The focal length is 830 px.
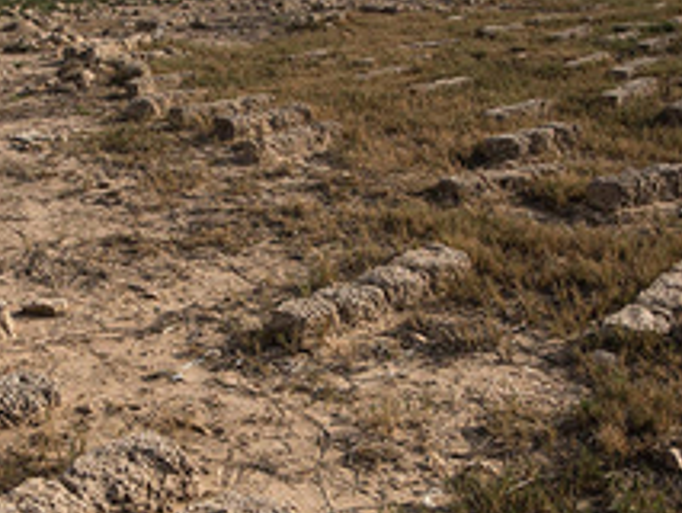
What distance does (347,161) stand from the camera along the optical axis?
29.7 ft

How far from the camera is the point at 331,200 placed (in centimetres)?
782

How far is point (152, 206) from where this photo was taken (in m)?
7.60

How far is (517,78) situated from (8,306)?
971cm

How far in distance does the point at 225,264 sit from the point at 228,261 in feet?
0.21

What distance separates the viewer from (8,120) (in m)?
11.2

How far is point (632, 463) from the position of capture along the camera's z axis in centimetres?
406

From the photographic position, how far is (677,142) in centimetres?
962

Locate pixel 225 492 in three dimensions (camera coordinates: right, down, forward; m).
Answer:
(-0.54, 1.06, 3.75)

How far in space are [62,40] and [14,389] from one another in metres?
16.3

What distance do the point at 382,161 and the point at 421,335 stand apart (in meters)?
3.93

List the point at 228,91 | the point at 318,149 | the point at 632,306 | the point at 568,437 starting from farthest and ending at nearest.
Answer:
1. the point at 228,91
2. the point at 318,149
3. the point at 632,306
4. the point at 568,437

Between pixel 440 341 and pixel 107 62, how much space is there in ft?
37.5

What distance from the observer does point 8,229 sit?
23.0 feet

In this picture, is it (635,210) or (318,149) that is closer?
(635,210)

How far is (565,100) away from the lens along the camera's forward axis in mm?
11511

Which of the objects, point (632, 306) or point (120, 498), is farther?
point (632, 306)

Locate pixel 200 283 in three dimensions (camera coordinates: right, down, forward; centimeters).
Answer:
(-105, 19, 599)

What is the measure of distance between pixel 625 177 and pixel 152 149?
16.7ft

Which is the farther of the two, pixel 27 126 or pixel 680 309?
pixel 27 126

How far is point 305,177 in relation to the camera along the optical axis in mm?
8539

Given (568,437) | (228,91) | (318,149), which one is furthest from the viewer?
(228,91)

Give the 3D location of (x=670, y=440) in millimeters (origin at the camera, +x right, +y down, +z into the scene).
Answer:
(1559, 880, 4201)
